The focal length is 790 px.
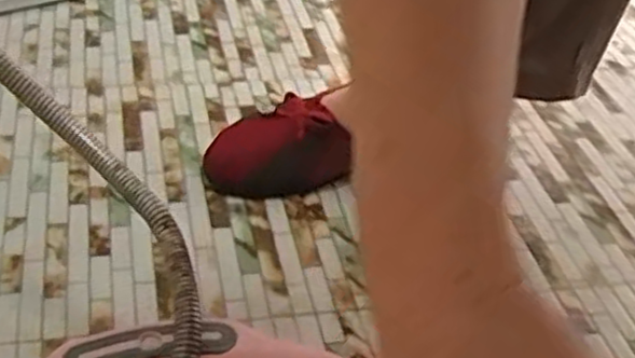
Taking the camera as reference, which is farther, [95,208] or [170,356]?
[95,208]

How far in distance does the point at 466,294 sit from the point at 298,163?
48.3 cm

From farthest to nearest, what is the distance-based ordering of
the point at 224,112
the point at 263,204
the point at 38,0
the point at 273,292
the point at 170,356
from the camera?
the point at 38,0
the point at 224,112
the point at 263,204
the point at 273,292
the point at 170,356

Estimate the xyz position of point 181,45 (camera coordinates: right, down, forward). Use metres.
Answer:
(-0.145, -0.142, 0.828)

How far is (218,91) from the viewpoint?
771 millimetres

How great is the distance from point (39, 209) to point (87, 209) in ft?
0.125

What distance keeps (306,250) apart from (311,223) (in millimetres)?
28

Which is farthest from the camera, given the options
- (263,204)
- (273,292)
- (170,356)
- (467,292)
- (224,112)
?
(224,112)

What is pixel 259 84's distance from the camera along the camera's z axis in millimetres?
786

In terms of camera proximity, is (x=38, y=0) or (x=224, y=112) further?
(x=38, y=0)

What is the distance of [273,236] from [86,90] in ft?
0.857

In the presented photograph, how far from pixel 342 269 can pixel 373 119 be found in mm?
383

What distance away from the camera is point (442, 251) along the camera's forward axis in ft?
0.673

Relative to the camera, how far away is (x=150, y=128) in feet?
2.337

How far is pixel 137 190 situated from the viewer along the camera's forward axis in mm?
438

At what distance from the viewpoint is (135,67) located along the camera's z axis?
0.789 m

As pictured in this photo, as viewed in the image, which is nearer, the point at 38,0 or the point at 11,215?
the point at 11,215

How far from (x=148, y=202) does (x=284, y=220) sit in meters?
0.217

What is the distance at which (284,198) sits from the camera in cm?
66.0

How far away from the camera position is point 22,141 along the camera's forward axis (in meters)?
0.679

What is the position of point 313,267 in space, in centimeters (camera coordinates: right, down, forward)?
(-0.4, 6.8, 60.6)

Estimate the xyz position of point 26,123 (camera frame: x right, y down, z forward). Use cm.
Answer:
(-26.5, -5.0, 70.0)

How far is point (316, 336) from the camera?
1.815 feet
